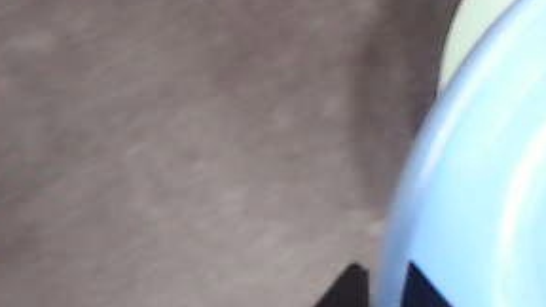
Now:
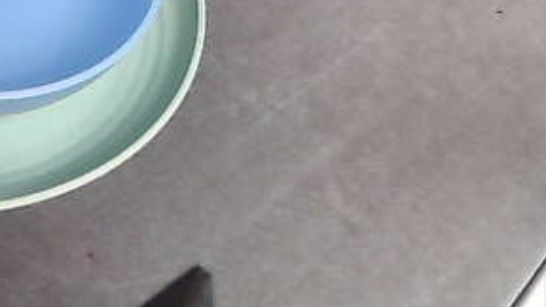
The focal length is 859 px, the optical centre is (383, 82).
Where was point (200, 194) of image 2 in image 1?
out of view
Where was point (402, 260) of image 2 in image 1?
out of view
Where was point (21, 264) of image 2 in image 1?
out of view
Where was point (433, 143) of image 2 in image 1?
out of view
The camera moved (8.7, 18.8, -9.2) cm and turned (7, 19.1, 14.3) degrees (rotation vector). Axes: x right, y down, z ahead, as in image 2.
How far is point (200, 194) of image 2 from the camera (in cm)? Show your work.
Match in image 1: out of view, so can't triangulate
Depth by eye ≈ 37.2 cm
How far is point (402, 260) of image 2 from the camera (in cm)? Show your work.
Match in image 1: out of view, so can't triangulate
Depth by eye ≈ 40.0 cm
